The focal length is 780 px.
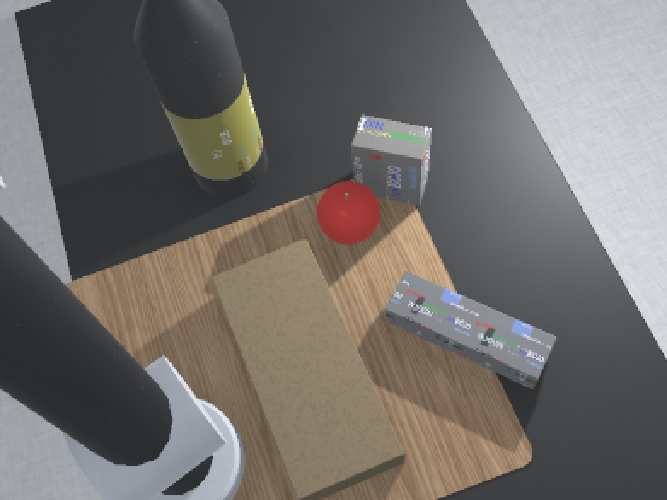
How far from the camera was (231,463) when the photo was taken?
2.394 ft

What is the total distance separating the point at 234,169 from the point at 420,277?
23.3cm

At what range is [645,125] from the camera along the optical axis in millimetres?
1665

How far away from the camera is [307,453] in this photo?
71.9cm

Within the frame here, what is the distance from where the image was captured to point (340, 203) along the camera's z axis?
2.664ft

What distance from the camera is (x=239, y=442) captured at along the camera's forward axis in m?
0.75

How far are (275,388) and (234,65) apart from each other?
0.31 metres

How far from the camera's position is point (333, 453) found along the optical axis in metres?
0.72

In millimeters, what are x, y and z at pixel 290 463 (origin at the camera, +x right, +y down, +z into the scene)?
(-40, 197, 716)

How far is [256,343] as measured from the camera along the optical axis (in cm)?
77.0

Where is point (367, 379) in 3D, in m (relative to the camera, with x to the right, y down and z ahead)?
(0.032, 0.124, 0.746)

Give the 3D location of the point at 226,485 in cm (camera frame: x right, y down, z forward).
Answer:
(-10.1, 22.0, 72.1)

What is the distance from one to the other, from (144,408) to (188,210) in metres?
0.38

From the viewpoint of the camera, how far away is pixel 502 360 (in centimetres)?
75.5

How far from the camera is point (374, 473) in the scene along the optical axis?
73.7cm
